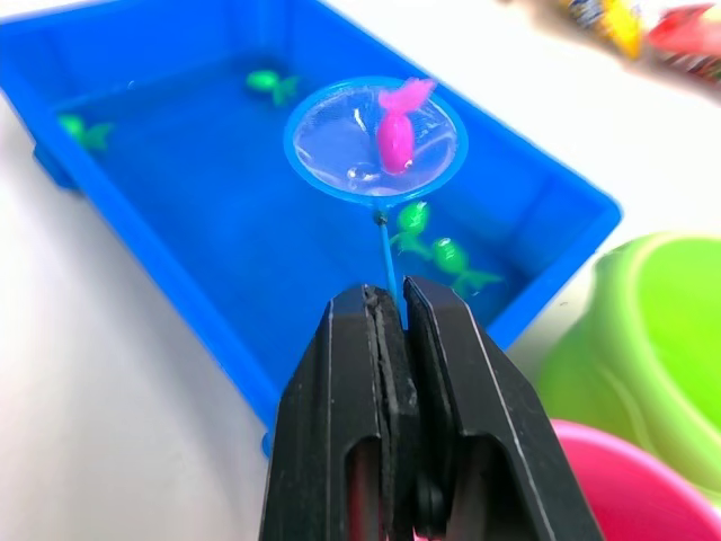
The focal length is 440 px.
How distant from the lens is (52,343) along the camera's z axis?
21.8 cm

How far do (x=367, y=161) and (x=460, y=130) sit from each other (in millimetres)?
41

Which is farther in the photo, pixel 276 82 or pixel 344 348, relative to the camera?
pixel 276 82

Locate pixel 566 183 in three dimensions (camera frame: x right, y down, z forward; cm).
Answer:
(10.6, -4.4, 22.8)

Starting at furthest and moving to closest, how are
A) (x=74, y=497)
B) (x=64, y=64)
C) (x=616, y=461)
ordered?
(x=64, y=64) > (x=74, y=497) > (x=616, y=461)

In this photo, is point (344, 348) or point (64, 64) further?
point (64, 64)

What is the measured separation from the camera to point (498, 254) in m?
0.264

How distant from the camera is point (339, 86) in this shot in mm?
198

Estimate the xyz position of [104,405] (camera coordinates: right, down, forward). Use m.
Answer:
(-0.122, 0.065, 0.205)

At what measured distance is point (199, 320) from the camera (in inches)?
6.41

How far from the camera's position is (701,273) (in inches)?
7.31

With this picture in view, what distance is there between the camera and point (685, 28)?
0.436 meters

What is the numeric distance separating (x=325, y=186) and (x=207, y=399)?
119 millimetres

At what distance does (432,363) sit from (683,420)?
0.122 meters

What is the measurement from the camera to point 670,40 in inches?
17.56

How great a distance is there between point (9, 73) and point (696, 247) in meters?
0.347

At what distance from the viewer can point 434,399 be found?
0.063 m

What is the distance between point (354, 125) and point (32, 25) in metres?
0.197

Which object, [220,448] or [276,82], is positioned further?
[276,82]

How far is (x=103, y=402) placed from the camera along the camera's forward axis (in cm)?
20.6

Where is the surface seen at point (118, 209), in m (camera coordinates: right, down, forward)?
(-0.104, -0.025, 0.186)

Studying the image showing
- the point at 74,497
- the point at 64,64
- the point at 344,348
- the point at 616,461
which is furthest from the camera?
the point at 64,64

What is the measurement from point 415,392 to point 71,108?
303 millimetres
